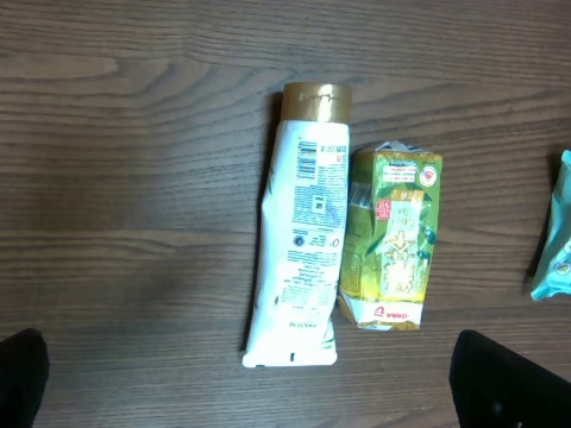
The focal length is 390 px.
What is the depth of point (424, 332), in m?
0.329
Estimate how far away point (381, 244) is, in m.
0.260
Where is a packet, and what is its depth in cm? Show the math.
Location: (390, 237)
Edge pixels: (346, 231), (435, 241)
Span in the image = √((435 − 346)² + (241 − 231)²) = 90 px
Actual span ≈ 6.2 cm
Depth = focal length × actual span ÷ span in the image = 390 × 6.2 ÷ 90 = 26.9 cm
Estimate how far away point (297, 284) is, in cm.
27.8
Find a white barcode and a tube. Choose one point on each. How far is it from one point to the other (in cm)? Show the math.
White barcode: pixel (306, 156), depth ≈ 25.9 cm
Tube: pixel (303, 219), depth ≈ 26.9 cm
Difference across the image ≈ 4.2 cm
Depth difference = 26.9 − 25.9 = 1.0 cm
Distance = √(difference across the image² + depth difference²) = √(4.2² + 1.0²) = 4.3 cm
